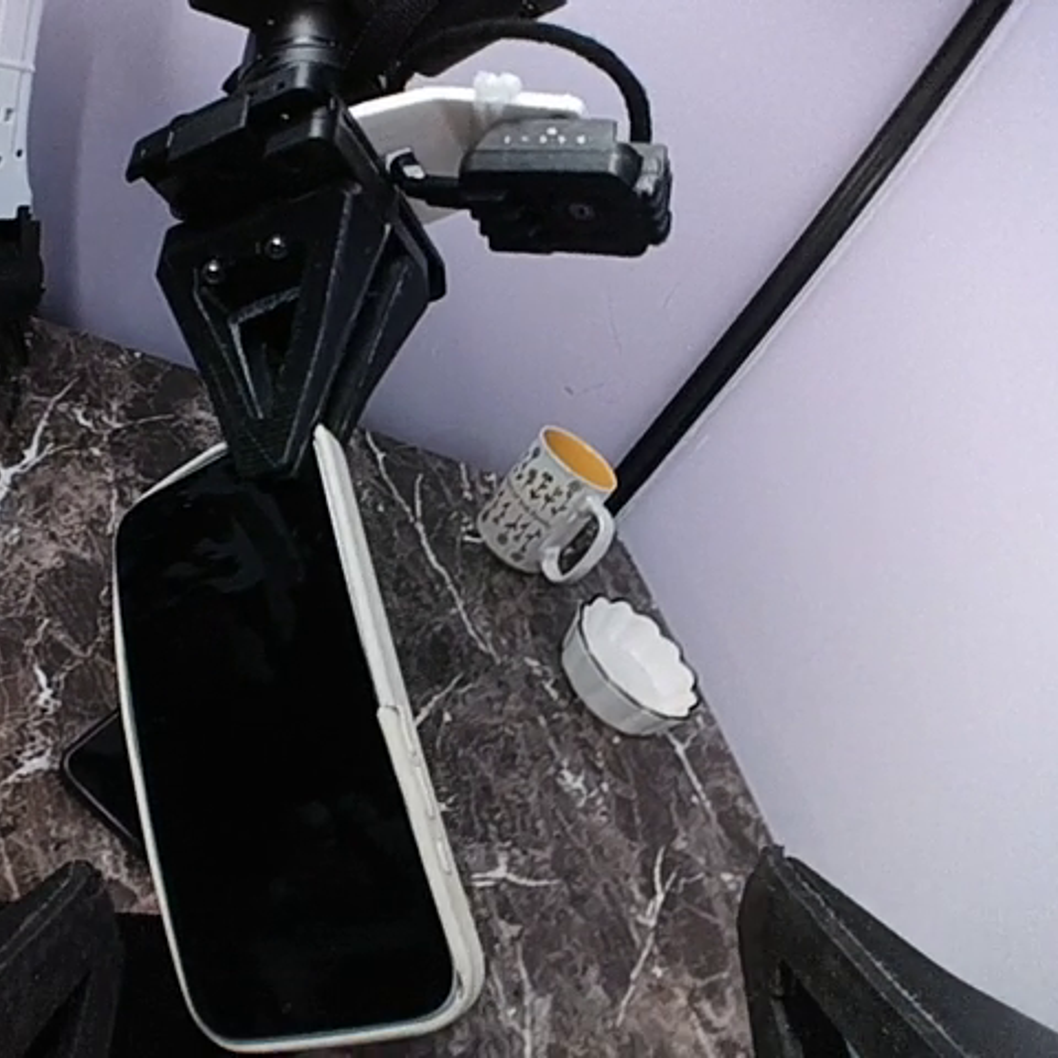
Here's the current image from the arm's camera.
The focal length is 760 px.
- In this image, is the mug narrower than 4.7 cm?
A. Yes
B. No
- B
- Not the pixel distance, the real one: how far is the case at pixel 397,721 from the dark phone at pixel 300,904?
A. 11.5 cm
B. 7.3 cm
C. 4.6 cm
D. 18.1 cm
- C
